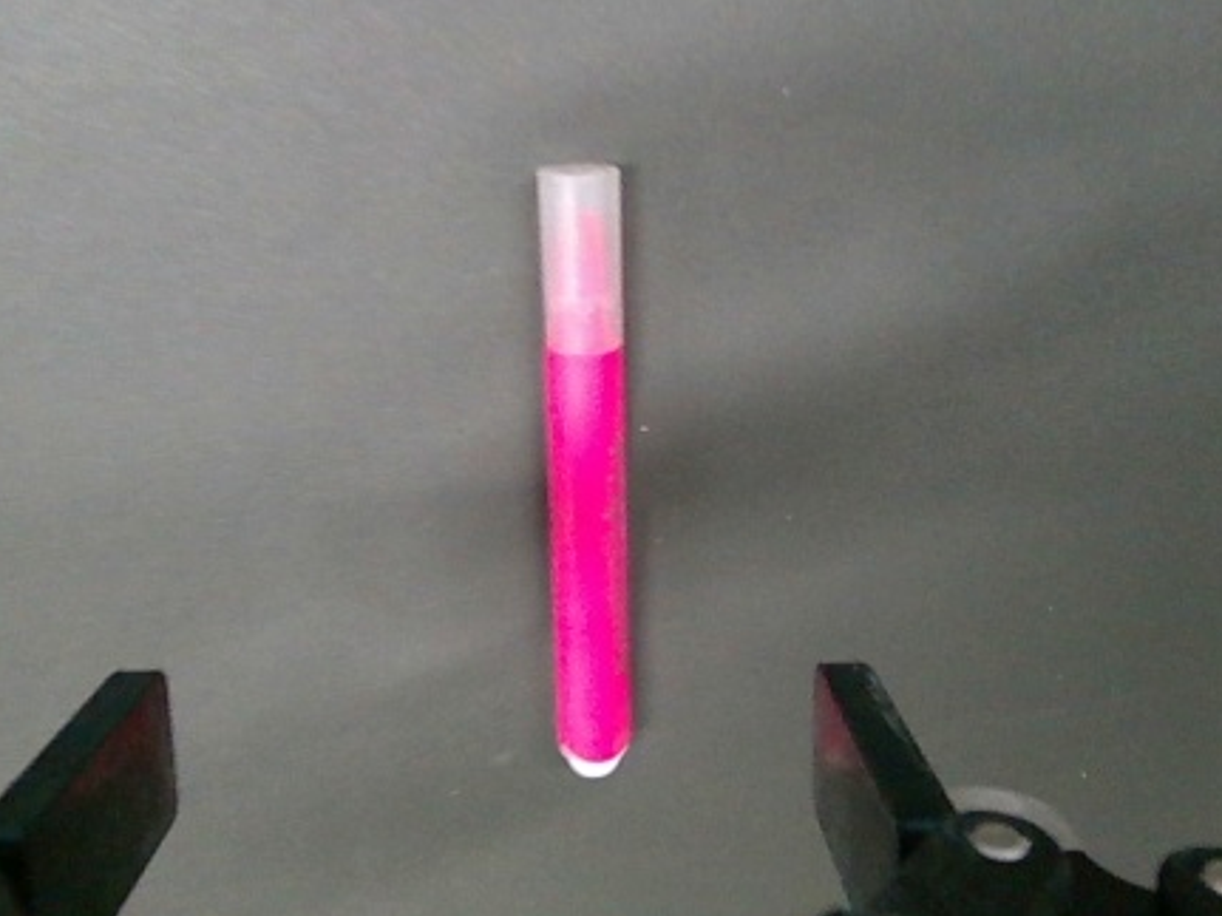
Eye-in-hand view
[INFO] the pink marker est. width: 1.7 cm
